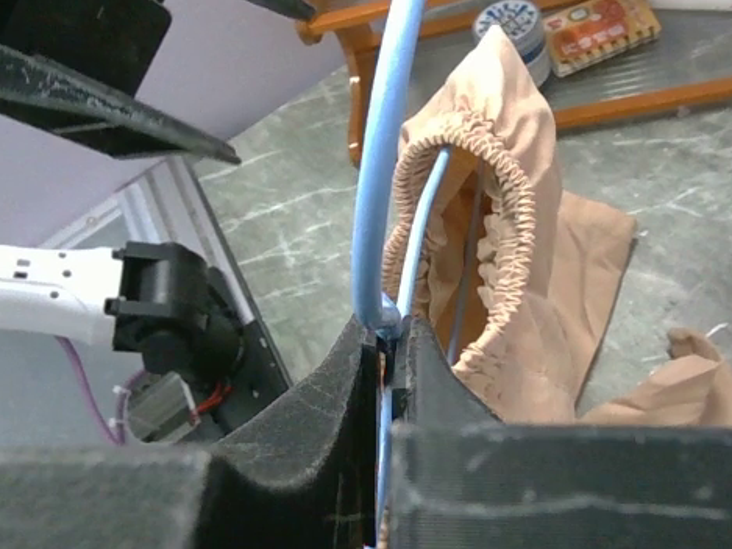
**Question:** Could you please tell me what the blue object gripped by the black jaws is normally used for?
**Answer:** Hanging up clothes

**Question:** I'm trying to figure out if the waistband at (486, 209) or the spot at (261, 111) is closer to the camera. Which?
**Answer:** the waistband at (486, 209)

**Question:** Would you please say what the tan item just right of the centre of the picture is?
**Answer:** A garment with a gathered elastic waist

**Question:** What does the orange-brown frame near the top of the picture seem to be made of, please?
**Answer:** Wood

